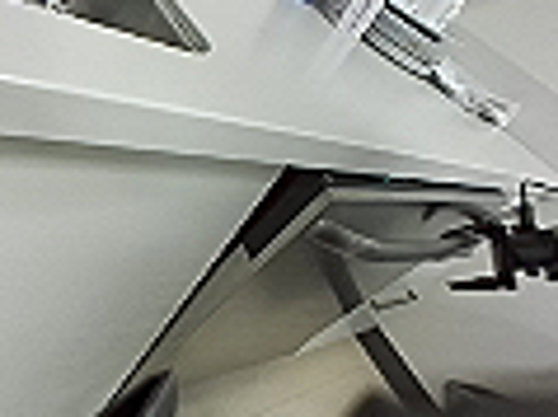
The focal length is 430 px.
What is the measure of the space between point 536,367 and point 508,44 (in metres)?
0.979

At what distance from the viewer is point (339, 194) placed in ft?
1.654

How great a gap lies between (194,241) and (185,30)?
0.798ft

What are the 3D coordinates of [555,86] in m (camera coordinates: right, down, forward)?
(0.791, -0.353, 1.316)

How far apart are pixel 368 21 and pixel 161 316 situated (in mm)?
847

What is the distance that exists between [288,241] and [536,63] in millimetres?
1182

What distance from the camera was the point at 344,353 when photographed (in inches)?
63.05

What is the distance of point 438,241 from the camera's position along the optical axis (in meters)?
0.726

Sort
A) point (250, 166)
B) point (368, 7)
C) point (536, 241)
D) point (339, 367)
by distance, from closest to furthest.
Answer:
1. point (250, 166)
2. point (536, 241)
3. point (368, 7)
4. point (339, 367)

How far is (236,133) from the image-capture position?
1.197 ft

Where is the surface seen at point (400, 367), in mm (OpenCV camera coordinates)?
(429, 570, 1576)

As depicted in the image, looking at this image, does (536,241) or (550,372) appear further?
(550,372)

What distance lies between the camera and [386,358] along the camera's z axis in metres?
1.605

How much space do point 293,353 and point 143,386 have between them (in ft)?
4.495

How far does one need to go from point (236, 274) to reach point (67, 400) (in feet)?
1.317

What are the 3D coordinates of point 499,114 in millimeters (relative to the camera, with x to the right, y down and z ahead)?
(636, -274, 1313)

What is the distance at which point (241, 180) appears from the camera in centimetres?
46.3

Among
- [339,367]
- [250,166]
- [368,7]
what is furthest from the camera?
[339,367]

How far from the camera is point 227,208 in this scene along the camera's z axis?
48.8 cm

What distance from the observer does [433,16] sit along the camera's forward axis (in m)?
1.143

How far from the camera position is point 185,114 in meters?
0.315

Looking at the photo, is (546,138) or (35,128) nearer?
(35,128)

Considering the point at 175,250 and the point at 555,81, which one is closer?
the point at 175,250
